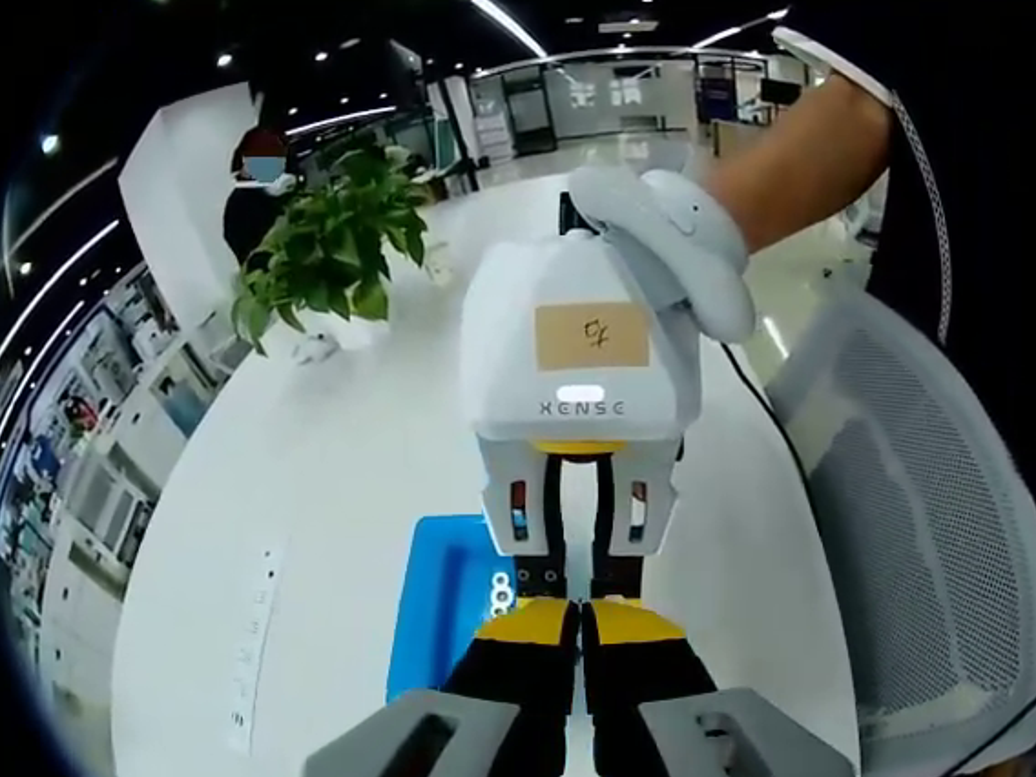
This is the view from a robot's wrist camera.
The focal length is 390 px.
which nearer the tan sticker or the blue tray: the tan sticker
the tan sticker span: 2.5 cm
